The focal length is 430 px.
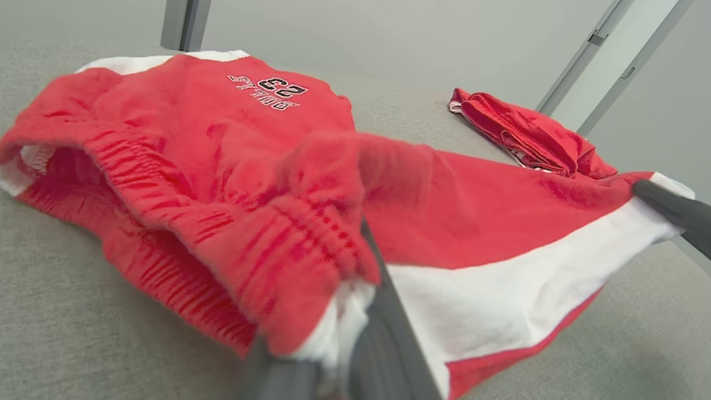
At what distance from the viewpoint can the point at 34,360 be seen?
0.484 ft

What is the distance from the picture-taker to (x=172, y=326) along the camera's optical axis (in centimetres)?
17.8

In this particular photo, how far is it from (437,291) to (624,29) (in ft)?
5.230

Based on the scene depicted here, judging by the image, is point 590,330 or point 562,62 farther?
point 562,62

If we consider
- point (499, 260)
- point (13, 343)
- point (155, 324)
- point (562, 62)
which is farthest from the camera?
point (562, 62)

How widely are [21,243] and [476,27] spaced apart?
38.77 inches

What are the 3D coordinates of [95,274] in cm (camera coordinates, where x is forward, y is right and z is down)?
(17.9, -11.1, 3.2)

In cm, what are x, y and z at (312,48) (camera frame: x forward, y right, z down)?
(79.5, -8.1, -28.6)

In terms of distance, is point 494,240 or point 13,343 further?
point 494,240

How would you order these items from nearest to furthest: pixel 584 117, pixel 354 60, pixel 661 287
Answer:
pixel 661 287 < pixel 354 60 < pixel 584 117

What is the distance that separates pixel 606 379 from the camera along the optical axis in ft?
0.891

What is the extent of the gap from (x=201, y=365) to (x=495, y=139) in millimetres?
412

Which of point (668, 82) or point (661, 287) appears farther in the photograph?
point (668, 82)

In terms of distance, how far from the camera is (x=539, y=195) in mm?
243

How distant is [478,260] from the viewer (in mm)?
192

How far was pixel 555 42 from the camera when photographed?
1.166m

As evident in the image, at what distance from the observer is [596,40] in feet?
4.385

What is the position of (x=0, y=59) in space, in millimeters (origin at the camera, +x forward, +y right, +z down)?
(272, -238, -95)

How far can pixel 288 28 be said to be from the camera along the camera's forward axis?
0.744m

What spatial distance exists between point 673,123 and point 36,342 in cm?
160.3

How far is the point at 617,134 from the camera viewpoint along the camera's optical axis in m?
1.435

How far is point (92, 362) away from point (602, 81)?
164.0 cm

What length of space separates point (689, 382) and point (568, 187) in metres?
0.193
